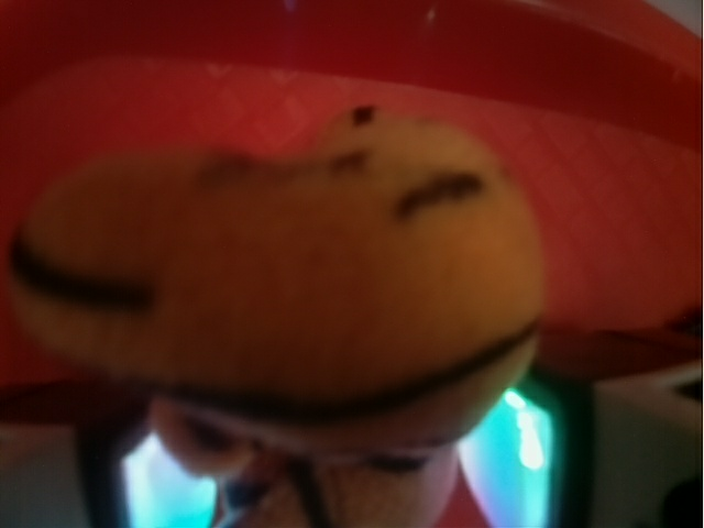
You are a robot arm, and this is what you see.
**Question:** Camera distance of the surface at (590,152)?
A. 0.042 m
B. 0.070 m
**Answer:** B. 0.070 m

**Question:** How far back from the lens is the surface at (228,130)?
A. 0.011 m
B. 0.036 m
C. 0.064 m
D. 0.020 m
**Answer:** C. 0.064 m

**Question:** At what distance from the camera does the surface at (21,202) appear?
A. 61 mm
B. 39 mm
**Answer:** A. 61 mm

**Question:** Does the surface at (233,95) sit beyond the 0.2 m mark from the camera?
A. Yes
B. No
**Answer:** B. No

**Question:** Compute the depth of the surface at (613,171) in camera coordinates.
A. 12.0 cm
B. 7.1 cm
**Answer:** B. 7.1 cm

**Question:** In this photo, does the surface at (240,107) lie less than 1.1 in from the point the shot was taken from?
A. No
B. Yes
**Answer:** A. No

